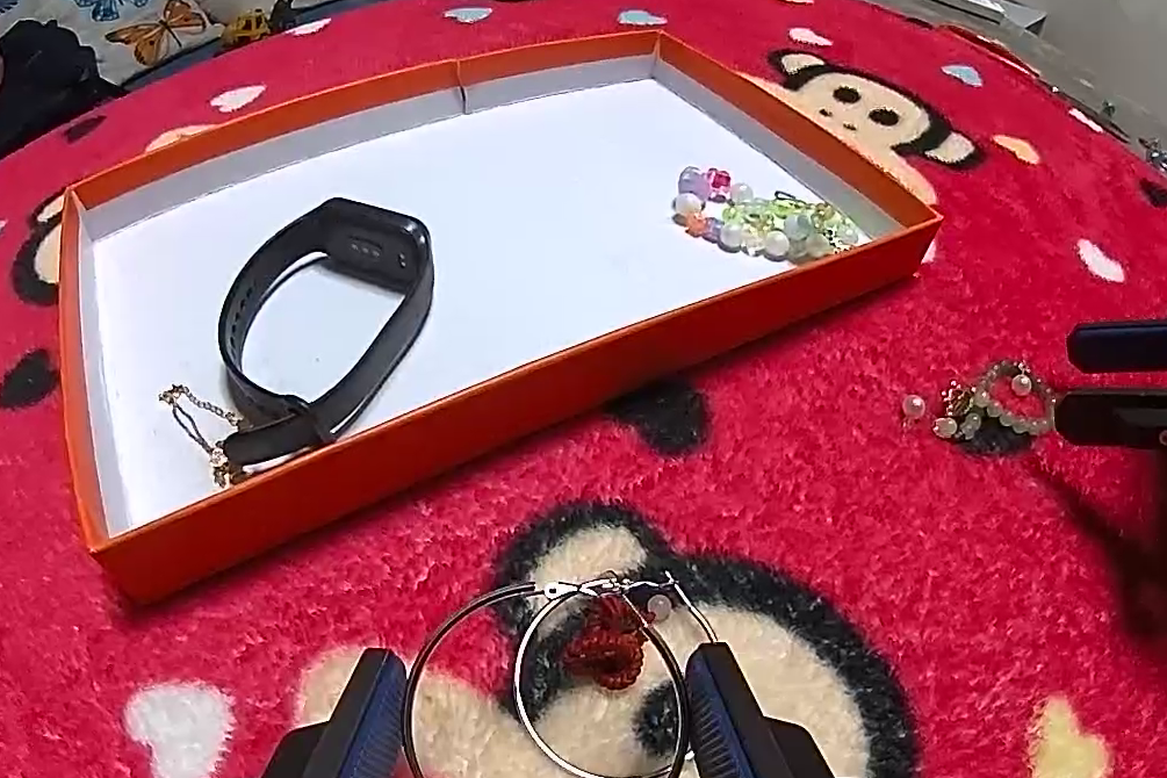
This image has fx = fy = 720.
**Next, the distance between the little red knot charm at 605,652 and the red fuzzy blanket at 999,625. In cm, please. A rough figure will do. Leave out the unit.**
11

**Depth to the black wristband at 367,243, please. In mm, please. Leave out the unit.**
222

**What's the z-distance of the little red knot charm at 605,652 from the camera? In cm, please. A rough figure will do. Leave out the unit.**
15

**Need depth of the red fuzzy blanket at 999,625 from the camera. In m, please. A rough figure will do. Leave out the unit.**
0.16

